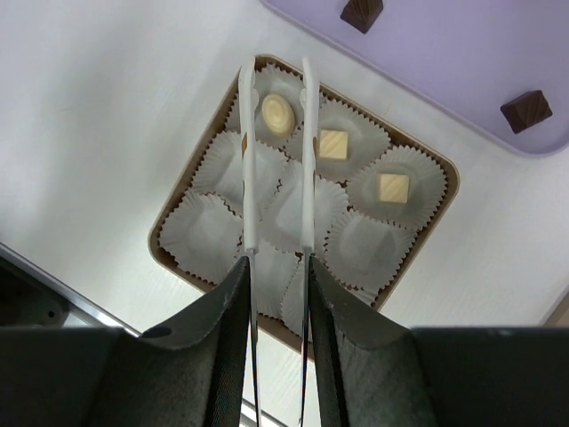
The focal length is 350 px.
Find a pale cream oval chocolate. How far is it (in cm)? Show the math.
Position in the image: (277, 111)
Endpoints: (268, 95), (288, 135)
Size in pixels = sqrt((288 - 268)^2 + (135 - 95)^2) = 45 px
Real size ≈ 3.7 cm
Depth = focal length * real size / size in pixels = 350 * 3.7 / 45 = 28.8 cm
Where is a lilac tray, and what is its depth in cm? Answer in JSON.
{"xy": [468, 55], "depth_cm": 29.1}
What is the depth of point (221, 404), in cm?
7.5
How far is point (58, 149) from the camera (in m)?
0.338
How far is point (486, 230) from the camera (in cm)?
30.1
